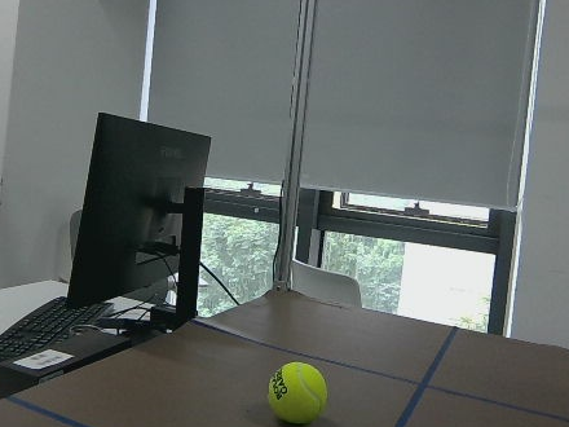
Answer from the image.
Give me the range from the camera to the dark monitor at (132, 246).
Roughly 42.8 inches
Give me the range from the camera to the keyboard at (43, 328).
Roughly 47.2 inches
Give me the range from the camera to the ball at (298, 392).
Roughly 26.5 inches
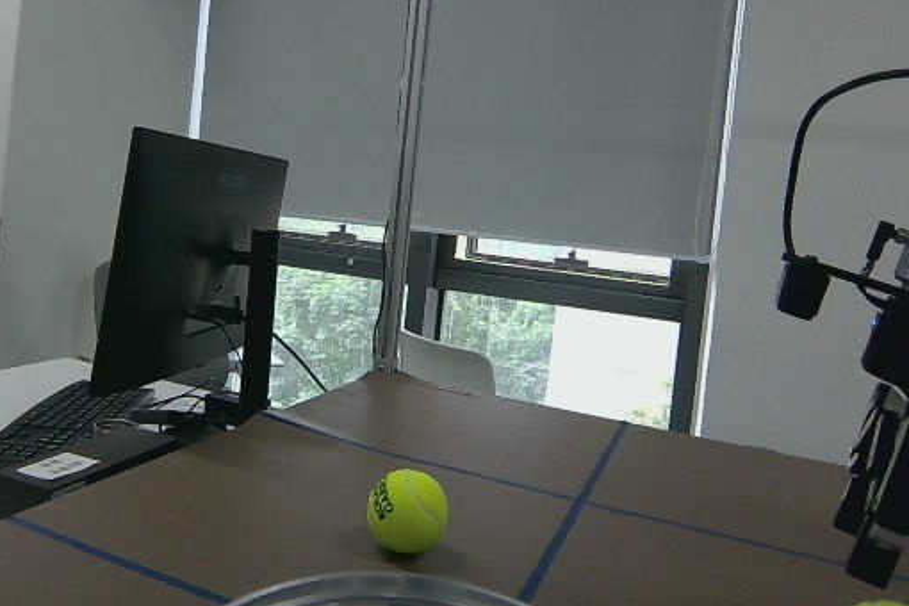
Give me the range from the camera to the dark monitor at (198, 220).
Roughly 43.4 inches
Give me the range from the camera to the ball at (407, 508).
Roughly 26.6 inches
Give me the range from the camera to the keyboard at (63, 416).
Roughly 48.4 inches
